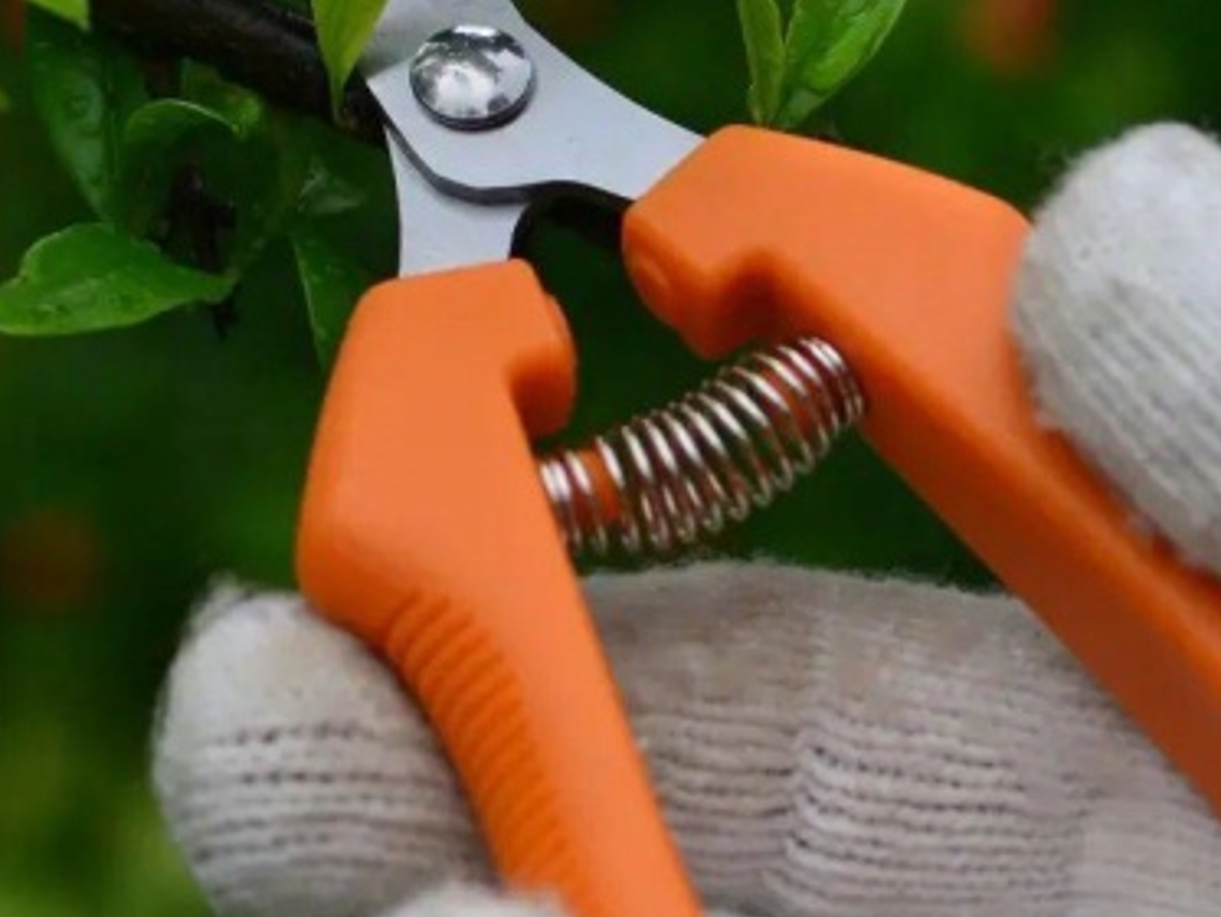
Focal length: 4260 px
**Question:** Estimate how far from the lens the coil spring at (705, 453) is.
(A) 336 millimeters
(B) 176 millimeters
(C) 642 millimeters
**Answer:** (A) 336 millimeters

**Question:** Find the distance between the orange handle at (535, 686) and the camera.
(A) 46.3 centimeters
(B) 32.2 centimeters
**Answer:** (B) 32.2 centimeters

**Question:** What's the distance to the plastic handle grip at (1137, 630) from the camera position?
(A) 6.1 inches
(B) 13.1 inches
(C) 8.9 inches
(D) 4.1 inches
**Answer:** (B) 13.1 inches

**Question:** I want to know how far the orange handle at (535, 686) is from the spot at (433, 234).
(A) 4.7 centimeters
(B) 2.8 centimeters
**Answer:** (A) 4.7 centimeters

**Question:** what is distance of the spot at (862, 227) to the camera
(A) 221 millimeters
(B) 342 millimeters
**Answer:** (B) 342 millimeters

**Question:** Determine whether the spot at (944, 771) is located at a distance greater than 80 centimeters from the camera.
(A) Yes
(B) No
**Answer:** (B) No

